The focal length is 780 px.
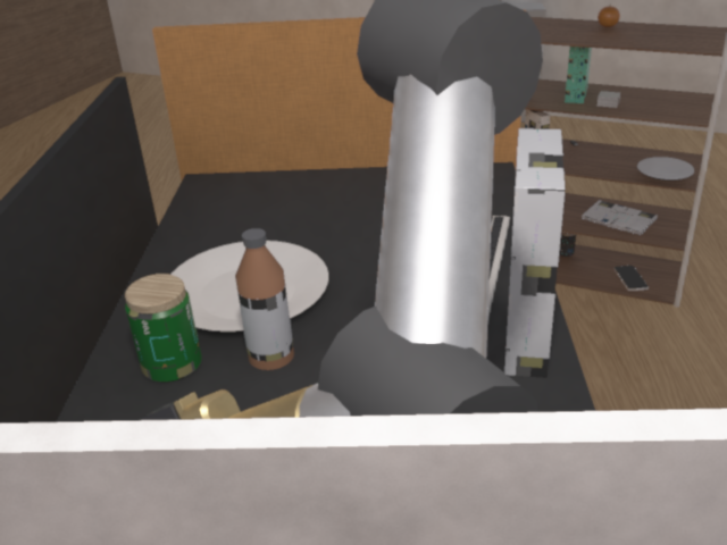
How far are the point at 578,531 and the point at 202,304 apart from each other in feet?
2.951

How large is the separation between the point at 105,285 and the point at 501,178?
2.581 feet

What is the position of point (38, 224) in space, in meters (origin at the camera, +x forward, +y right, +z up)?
(1.163, -0.488, 0.072)

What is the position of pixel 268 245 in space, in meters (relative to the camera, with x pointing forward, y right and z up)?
(1.325, -0.162, 0.046)

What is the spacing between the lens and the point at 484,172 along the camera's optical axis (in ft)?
1.671

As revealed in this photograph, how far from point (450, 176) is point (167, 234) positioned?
1.017m

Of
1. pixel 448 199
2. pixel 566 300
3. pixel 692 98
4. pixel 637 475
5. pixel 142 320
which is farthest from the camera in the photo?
pixel 566 300

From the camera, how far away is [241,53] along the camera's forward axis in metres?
1.507

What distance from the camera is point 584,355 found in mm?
2494

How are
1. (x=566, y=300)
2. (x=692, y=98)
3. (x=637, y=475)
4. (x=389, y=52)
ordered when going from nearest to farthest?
(x=637, y=475) < (x=389, y=52) < (x=692, y=98) < (x=566, y=300)

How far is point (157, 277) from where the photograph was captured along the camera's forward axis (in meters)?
1.046

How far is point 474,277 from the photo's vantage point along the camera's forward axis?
0.477 meters

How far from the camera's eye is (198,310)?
119.2cm

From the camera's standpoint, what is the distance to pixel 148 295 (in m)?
1.009

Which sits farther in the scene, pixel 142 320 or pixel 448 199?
pixel 142 320

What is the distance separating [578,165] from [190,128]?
5.074 feet

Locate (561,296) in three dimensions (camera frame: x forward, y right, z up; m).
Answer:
(2.784, 0.711, -0.088)

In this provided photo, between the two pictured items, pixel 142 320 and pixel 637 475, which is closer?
pixel 637 475

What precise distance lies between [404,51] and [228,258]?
0.826m

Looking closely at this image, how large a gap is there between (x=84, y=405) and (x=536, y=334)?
0.600 m

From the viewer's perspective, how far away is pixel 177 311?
1.011 meters

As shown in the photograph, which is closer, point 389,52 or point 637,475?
point 637,475

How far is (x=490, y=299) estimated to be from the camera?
1165 mm
